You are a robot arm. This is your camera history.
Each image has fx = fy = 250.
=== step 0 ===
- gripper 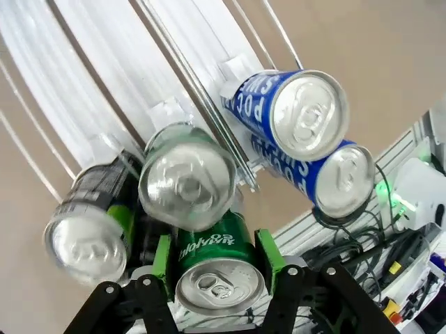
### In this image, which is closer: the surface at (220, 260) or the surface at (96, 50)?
I'd say the surface at (220, 260).

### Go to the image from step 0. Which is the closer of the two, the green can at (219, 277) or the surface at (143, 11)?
Closer: the green can at (219, 277)

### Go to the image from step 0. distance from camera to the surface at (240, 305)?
It's roughly 12.7 cm from the lens.

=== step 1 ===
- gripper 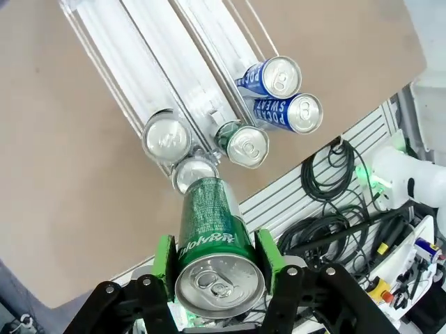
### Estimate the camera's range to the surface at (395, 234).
The camera is 75.0 cm from the surface at (395, 234).

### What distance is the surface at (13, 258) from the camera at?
Its depth is about 40.6 cm.

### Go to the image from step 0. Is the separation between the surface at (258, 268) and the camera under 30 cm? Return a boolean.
True

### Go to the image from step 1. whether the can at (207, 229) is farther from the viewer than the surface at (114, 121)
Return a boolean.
False

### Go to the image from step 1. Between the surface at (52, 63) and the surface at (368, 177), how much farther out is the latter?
29.8 cm farther.

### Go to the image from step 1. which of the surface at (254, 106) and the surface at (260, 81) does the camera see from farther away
The surface at (254, 106), it's more distant.

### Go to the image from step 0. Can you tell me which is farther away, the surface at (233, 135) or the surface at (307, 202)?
I think the surface at (307, 202).

